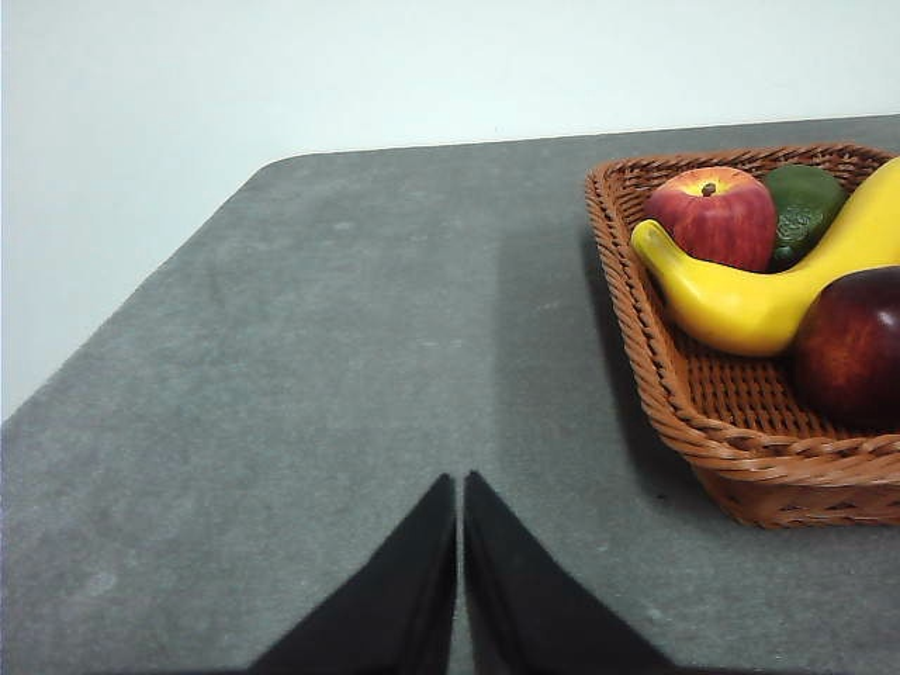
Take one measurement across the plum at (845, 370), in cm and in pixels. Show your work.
Real size ≈ 6.2 cm
Endpoints: (845, 277), (845, 425)
Size in the image = 425 - 277 = 148 px
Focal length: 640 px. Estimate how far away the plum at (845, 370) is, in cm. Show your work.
Depth = focal length * real size / size in the image = 640 * 6.2 / 148 = 26.8 cm
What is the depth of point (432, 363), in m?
0.359
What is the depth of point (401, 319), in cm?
40.2
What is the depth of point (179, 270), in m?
0.490
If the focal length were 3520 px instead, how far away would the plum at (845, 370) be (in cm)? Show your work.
Depth = focal length * real size / size in the image = 3520 * 6.2 / 148 = 147.5 cm
